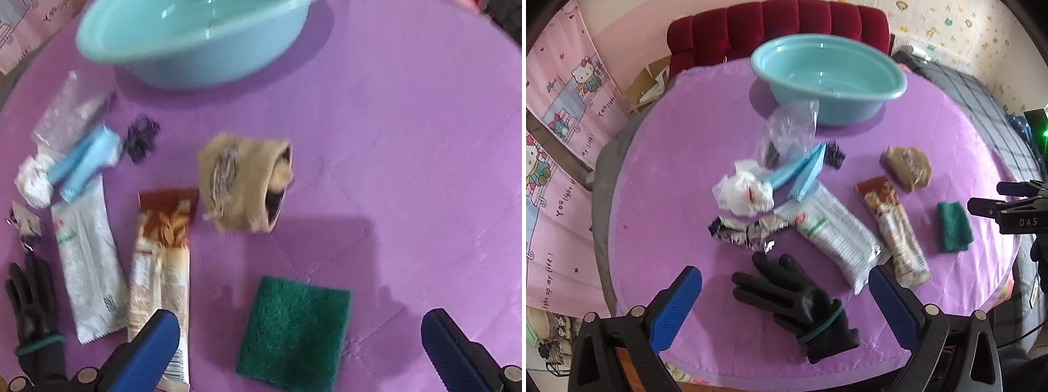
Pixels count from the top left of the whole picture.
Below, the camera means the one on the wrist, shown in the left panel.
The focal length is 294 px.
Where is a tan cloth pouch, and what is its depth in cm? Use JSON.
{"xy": [244, 182], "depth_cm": 18.7}
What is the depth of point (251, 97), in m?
0.253
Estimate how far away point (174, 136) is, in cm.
24.5
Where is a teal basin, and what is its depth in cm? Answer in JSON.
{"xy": [208, 19], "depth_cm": 28.9}
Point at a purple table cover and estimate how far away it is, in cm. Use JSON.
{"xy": [427, 143], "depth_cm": 22.8}
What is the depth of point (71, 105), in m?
0.187
